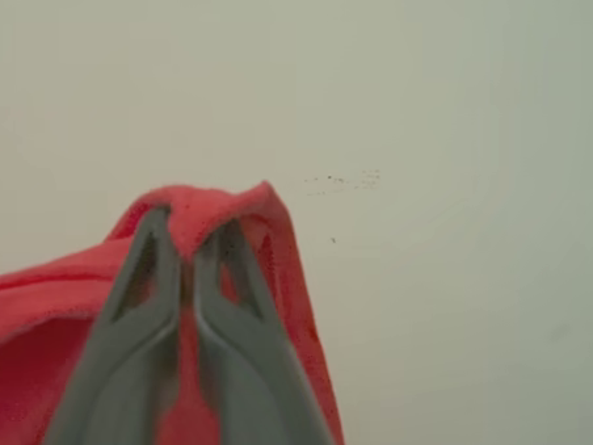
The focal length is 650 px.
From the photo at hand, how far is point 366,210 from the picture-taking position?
274 mm

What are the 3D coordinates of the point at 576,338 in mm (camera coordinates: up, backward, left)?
(-47, -282, -114)

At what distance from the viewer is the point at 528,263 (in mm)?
278

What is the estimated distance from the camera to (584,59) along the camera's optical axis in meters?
0.308

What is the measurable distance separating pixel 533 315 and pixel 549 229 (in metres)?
0.036

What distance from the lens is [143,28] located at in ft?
1.044

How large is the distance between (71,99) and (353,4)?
0.150 m

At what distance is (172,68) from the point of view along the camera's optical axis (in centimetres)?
31.4

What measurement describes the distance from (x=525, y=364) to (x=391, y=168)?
98 millimetres

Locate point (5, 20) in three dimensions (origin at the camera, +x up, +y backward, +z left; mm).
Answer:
(108, -323, 154)

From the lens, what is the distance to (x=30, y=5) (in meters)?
0.321

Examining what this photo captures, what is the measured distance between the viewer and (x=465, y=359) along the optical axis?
0.282 metres

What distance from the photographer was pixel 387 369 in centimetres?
28.3

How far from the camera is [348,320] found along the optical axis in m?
0.279

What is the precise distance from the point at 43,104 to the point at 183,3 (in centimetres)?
9.1

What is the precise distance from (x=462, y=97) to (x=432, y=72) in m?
0.018

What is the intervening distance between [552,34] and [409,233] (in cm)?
12.1

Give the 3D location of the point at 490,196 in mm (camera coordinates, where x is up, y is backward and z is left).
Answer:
(11, -278, -79)
